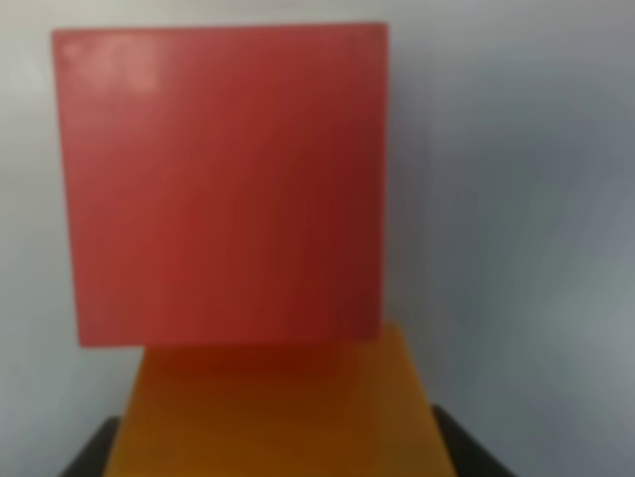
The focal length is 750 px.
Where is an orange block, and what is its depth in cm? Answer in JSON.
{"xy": [252, 450], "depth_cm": 10.2}
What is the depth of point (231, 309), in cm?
10.0
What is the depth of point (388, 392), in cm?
11.4
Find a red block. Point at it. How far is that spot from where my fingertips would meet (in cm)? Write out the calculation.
Where the fingertips would meet: pixel (257, 446), depth ≈ 12.0 cm
Red block: pixel (224, 147), depth ≈ 9.6 cm
Forward = object depth − fingertip depth = 9.6 − 12.0 = -2.4 cm
Right of the fingertips ≈ -0.5 cm
Down from the fingertips ≈ -4.4 cm
Total distance = √(forward² + right² + down²) = √((-2.4)² + (-0.5)² + (-4.4)²) = 5.0 cm
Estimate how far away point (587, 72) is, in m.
0.138
